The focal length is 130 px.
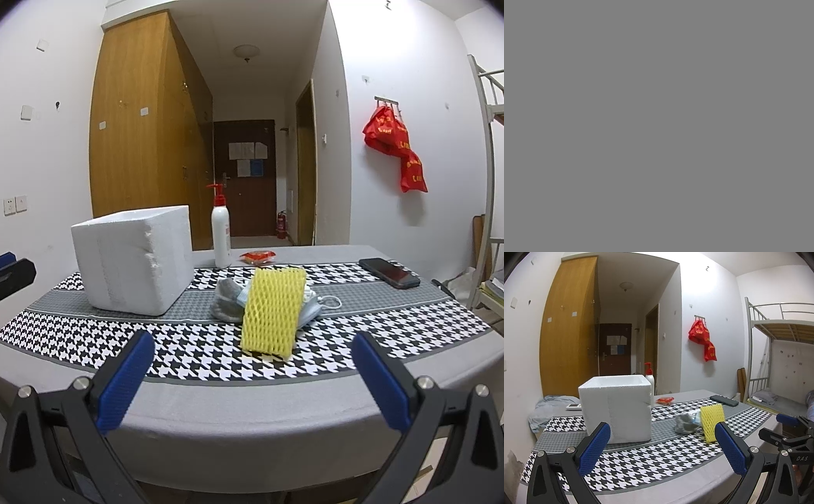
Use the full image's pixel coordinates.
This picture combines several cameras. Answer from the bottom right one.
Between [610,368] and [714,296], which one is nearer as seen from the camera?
[714,296]

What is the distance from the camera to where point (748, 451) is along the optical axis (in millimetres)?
58

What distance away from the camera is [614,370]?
3833 mm

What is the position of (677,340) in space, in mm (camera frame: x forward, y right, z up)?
(1687, 251, 520)

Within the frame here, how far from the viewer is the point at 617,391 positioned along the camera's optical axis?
0.896 feet

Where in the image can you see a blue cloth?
(548, 407)

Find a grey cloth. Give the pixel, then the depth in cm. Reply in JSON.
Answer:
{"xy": [684, 423], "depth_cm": 34.9}

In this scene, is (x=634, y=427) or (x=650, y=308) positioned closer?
(x=634, y=427)

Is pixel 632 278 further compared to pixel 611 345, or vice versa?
pixel 611 345

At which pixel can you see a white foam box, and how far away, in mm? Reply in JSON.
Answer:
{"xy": [617, 409], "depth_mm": 279}

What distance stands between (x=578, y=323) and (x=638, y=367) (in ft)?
8.678

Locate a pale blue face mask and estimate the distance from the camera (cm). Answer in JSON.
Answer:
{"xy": [695, 417], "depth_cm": 35.9}

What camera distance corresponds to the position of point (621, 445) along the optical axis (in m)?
0.291

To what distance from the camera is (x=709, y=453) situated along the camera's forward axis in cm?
25.4

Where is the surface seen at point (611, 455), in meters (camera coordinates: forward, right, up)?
(0.248, -0.117, -0.185)

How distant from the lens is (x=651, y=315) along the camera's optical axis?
2673mm

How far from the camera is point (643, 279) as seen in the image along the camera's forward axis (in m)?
1.947

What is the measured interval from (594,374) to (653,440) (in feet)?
8.815

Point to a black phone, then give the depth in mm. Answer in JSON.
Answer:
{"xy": [723, 400], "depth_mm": 603}

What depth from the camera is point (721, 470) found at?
19.1 cm

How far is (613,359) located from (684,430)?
12.509 feet

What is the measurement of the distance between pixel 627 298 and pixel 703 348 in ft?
8.349

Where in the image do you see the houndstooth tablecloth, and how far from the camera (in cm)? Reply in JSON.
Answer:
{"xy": [641, 460], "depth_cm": 24.0}
